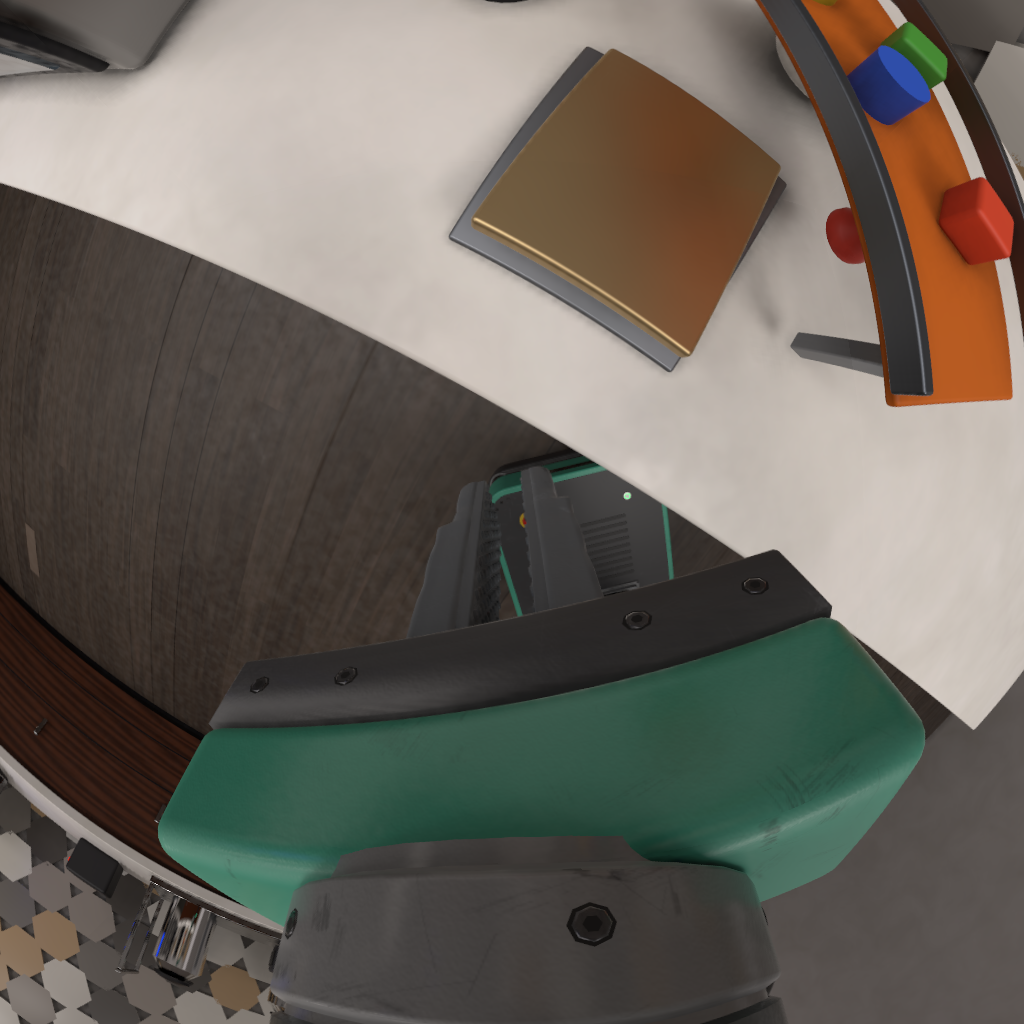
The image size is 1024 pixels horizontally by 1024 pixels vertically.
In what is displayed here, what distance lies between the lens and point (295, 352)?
1182mm

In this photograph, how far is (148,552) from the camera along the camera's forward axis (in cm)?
145.9

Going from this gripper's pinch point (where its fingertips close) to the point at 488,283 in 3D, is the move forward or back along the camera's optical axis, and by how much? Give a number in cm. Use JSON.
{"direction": "forward", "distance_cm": 11.5}

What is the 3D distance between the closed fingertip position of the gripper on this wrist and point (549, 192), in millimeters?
192

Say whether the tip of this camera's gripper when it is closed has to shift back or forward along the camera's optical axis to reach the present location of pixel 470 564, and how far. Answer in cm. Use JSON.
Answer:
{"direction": "back", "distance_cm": 6.5}

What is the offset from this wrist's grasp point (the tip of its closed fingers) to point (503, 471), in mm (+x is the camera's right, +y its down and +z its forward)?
(-23, -108, 1051)

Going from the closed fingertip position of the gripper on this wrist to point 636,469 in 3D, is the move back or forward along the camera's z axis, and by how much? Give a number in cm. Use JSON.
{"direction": "forward", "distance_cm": 17.7}

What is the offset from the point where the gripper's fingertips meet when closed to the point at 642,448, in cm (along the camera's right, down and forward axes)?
(10.8, -4.8, 16.9)

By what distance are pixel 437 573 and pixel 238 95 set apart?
1.458 ft

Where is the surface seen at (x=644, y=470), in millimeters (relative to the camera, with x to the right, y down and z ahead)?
(111, -35, 363)

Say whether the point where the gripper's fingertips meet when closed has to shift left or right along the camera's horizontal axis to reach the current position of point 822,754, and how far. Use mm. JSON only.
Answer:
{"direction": "right", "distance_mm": 34}

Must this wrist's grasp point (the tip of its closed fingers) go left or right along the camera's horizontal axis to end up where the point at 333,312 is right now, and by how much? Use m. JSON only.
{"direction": "left", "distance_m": 0.138}

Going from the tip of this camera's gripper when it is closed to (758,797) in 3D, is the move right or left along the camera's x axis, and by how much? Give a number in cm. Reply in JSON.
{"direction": "right", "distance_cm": 2.6}

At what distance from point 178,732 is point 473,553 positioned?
283.7cm

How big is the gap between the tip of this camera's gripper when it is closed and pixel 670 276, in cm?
18.3

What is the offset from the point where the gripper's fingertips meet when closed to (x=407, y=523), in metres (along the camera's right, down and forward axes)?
(-0.336, 0.042, 1.232)

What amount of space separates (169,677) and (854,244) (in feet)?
9.145

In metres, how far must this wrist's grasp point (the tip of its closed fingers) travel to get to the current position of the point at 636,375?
0.203

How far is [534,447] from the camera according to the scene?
1321 millimetres

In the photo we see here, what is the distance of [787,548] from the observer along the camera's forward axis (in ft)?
1.305
